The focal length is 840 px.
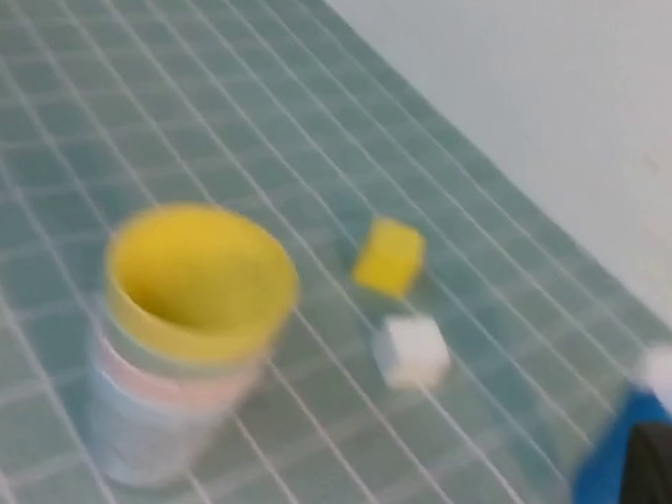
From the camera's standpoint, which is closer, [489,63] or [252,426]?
[252,426]

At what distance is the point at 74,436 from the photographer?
394 millimetres

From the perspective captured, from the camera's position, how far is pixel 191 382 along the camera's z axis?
0.31 m

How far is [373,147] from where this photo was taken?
0.64 metres

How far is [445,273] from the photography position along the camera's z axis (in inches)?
22.12

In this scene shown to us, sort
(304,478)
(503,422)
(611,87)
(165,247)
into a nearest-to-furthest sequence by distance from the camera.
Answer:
(165,247), (304,478), (503,422), (611,87)

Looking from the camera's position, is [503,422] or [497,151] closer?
[503,422]

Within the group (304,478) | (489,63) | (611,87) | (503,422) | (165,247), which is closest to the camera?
(165,247)

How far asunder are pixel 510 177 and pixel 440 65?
109 millimetres

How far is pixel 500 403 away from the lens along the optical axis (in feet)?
1.62

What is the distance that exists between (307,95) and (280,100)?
0.03 metres

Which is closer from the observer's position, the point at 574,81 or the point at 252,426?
the point at 252,426

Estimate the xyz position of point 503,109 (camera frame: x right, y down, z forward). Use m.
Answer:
(0.130, -0.111, 0.657)

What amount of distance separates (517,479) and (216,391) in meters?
0.21

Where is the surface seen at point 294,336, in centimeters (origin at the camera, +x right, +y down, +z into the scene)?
(-2.3, 4.8, 47.9)

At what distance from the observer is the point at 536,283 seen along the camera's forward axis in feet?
1.92

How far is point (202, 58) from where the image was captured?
65.1 centimetres

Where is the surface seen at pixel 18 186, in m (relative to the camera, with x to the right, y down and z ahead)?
(-0.184, -0.038, 0.496)

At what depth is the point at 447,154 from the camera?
66.3cm

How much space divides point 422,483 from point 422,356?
0.235 ft

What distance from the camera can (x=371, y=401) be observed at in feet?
1.52

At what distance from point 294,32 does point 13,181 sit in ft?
1.01
